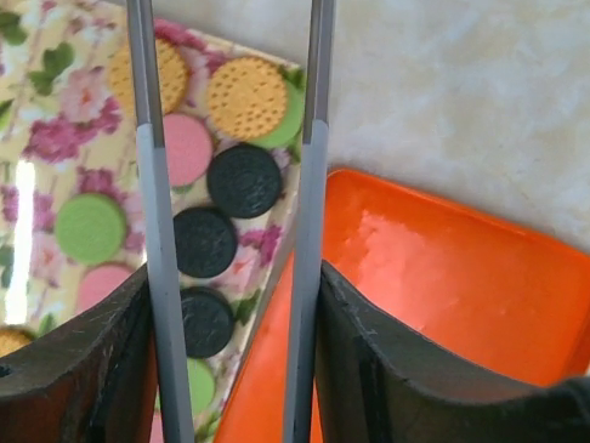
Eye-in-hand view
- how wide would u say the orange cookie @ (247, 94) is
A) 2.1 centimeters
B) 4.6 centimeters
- B
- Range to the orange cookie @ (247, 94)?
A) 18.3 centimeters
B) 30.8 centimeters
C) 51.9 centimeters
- B
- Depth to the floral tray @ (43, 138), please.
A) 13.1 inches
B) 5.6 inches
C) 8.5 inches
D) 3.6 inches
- A
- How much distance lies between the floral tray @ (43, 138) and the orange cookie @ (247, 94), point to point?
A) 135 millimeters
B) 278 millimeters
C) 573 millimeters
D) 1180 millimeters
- A
